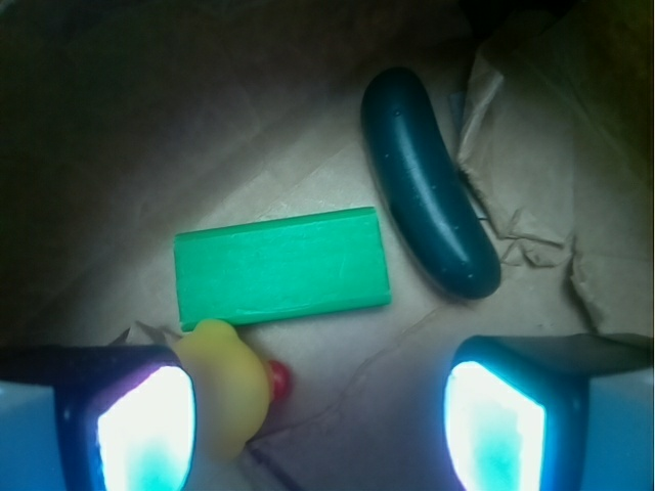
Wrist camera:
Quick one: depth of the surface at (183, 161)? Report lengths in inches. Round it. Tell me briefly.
The surface at (183, 161) sits 4 inches from the camera.
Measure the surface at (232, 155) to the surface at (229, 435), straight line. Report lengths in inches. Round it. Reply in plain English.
Straight-line distance, the surface at (232, 155) to the surface at (229, 435): 3 inches.
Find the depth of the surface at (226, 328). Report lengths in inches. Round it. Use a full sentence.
Measured from the camera, the surface at (226, 328) is 3 inches away.
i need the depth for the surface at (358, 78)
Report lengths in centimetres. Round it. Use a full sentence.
From the viewpoint of this photo, the surface at (358, 78) is 11 centimetres away.
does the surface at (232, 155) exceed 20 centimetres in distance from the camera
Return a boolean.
False
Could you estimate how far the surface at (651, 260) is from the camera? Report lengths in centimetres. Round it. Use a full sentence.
From the lens, the surface at (651, 260) is about 10 centimetres away.
